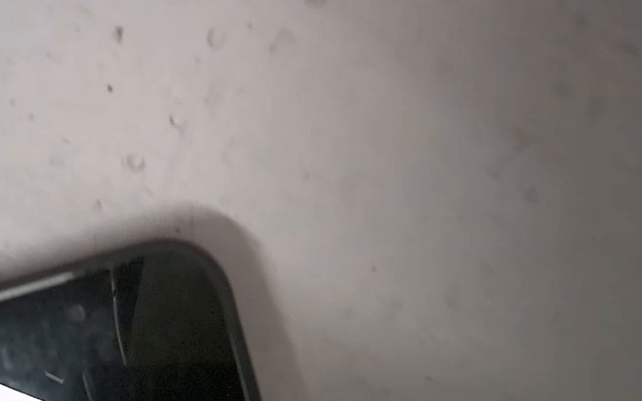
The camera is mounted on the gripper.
<question>Is the camera more than 20 centimeters away from point x=562, y=198?</question>
<answer>no</answer>
<question>point x=134, y=221 or point x=596, y=225 nearer to camera</question>
<answer>point x=134, y=221</answer>
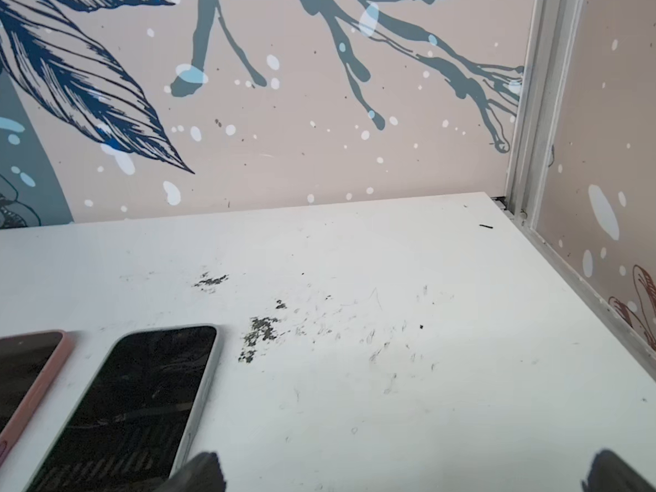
<question>Is the camera more than 80 centimeters away from point x=235, y=231?</question>
<answer>no</answer>
<question>point x=393, y=145 or point x=624, y=415 nearer to camera</question>
<answer>point x=624, y=415</answer>
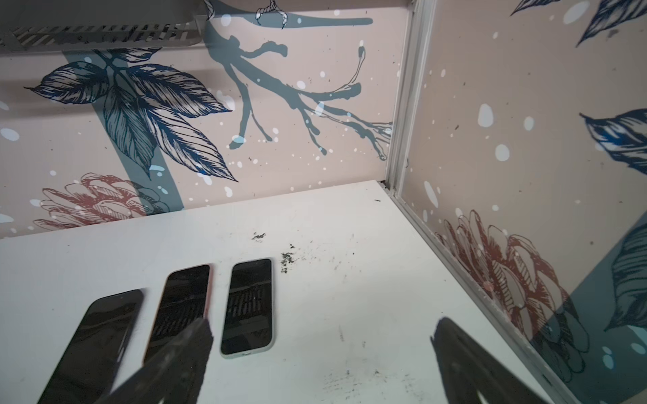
<question>Is the camera more than 53 centimeters away from point x=304, y=369?</question>
<answer>no</answer>
